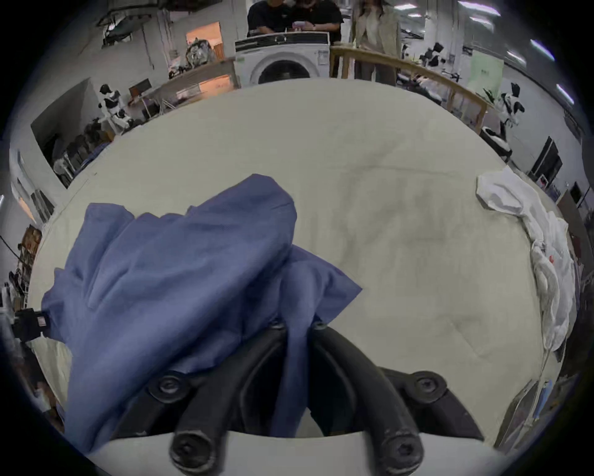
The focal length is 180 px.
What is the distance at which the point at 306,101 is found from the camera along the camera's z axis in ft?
1.026

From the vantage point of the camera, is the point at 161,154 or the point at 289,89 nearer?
the point at 161,154

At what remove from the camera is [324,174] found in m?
0.174

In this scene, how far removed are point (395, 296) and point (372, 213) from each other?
0.241ft

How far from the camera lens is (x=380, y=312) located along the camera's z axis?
106mm

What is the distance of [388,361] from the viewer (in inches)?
3.46

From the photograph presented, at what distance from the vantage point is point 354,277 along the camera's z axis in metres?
0.120

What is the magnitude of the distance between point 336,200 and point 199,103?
684mm

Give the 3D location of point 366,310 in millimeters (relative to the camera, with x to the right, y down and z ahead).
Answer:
(47, 50, 108)

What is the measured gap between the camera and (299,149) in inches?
7.92

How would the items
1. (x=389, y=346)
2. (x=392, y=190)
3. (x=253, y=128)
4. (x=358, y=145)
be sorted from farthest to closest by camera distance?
1. (x=253, y=128)
2. (x=358, y=145)
3. (x=392, y=190)
4. (x=389, y=346)

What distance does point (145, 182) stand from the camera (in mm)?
205

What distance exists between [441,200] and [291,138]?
20.4 centimetres

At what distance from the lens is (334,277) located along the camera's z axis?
95 mm

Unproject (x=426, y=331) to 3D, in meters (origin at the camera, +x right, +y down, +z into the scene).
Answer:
(0.094, 0.068, 0.094)

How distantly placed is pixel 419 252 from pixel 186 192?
250mm

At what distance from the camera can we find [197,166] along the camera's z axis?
0.203 metres

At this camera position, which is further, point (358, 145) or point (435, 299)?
point (358, 145)

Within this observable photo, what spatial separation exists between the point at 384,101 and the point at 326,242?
46.0 centimetres

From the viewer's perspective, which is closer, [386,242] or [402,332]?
[402,332]

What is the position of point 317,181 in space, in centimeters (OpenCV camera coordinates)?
(2.0, -5.6, 16.9)

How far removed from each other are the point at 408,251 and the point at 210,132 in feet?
1.159

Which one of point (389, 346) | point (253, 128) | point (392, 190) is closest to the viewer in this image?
point (389, 346)
